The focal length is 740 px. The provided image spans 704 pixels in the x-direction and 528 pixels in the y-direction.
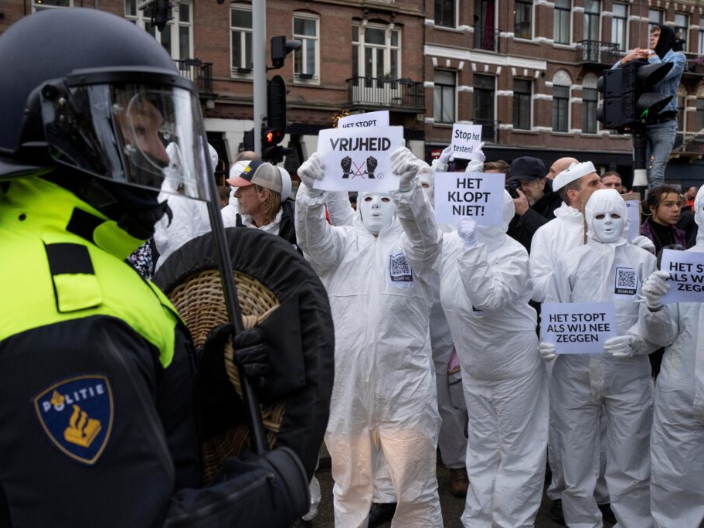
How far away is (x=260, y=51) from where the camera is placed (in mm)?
11152

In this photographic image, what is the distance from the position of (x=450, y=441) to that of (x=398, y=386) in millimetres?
1556

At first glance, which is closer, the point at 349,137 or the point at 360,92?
the point at 349,137

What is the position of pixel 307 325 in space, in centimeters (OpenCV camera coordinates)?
(-10, 13, 159)

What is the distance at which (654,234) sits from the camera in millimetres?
6155

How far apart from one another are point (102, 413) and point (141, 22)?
826 inches

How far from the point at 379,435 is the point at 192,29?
61.2 ft

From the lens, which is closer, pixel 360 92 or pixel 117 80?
pixel 117 80

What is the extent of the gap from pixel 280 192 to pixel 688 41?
31077mm

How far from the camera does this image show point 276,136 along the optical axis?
10.7 metres

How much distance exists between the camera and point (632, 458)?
432 centimetres

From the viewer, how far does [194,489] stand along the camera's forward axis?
128 cm

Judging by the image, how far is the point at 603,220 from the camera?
4429 millimetres

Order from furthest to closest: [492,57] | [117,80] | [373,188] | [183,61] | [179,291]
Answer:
1. [492,57]
2. [183,61]
3. [373,188]
4. [179,291]
5. [117,80]

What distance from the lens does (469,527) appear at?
435cm

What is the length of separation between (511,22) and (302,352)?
1074 inches

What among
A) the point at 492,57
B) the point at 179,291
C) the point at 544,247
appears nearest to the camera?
the point at 179,291

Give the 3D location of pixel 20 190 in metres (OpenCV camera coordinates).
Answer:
(-0.60, -0.13, 1.34)

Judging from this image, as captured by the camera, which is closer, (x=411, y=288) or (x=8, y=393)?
(x=8, y=393)

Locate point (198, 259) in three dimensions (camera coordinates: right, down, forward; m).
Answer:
(-0.38, -0.01, 1.83)

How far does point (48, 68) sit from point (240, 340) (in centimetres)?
63

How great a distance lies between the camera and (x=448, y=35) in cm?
2541

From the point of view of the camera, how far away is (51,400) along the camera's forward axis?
3.54ft
